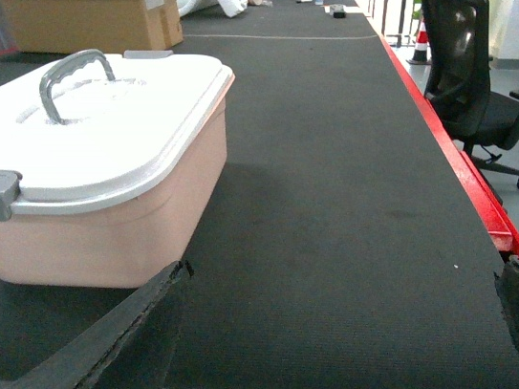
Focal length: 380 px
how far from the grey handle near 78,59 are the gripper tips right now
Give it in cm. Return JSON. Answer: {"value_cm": 39.1}
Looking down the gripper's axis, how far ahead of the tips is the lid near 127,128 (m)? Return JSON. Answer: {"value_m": 0.231}
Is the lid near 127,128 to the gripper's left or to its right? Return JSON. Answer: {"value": "left"}
